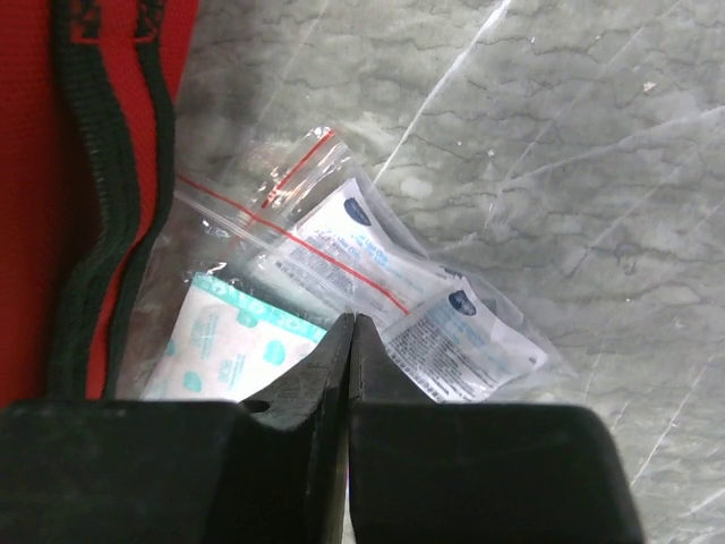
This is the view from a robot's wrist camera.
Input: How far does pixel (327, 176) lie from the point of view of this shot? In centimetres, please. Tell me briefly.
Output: The distance between the lens and pixel (327, 176) is 14.5 cm.
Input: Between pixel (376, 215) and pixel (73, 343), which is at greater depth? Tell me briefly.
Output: In this photo, of pixel (376, 215) and pixel (73, 343), the more distant one is pixel (376, 215).
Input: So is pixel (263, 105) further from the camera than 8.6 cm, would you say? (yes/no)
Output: Yes.
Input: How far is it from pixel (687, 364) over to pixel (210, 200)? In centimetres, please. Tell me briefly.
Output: Pixel (687, 364) and pixel (210, 200) are 19.1 cm apart.
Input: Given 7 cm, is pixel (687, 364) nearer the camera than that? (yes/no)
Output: No.
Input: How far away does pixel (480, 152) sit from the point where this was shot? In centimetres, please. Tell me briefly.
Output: Pixel (480, 152) sits 14.0 cm from the camera.
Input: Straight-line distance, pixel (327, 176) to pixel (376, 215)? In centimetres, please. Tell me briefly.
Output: The segment joining pixel (327, 176) and pixel (376, 215) has a length of 2.1 cm.
